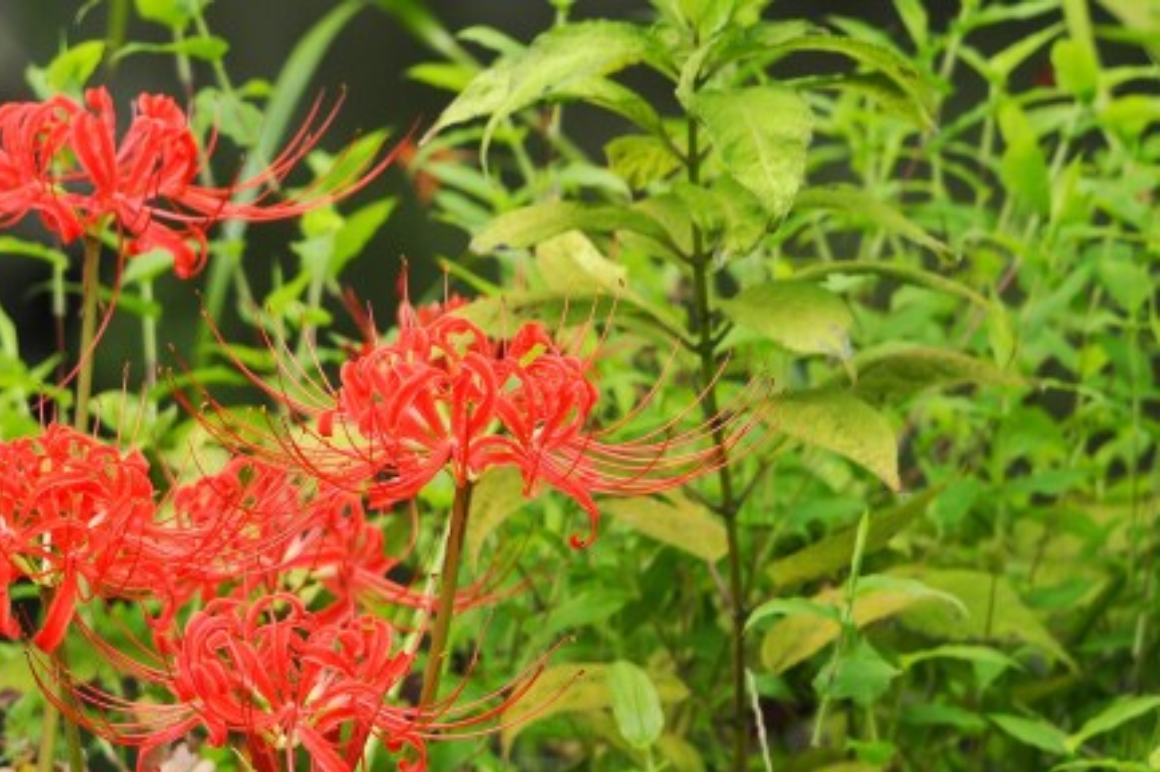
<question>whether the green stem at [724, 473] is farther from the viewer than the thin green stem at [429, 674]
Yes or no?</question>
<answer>Yes</answer>
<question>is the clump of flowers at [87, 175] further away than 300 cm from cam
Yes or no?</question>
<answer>No</answer>
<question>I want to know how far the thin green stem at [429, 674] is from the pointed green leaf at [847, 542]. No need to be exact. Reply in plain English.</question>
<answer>It's about 30 cm.</answer>
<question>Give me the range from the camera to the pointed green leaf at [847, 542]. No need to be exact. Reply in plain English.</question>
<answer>128 cm or so.</answer>
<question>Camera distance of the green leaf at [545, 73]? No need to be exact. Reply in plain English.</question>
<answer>Approximately 116 cm.</answer>
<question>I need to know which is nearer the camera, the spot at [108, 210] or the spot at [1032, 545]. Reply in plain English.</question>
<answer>I'd say the spot at [108, 210].</answer>
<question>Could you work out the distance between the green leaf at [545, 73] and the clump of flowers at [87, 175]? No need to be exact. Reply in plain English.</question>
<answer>They're about 15 cm apart.</answer>
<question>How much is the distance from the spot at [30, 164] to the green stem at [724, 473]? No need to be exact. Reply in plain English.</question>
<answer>My estimate is 27 cm.</answer>
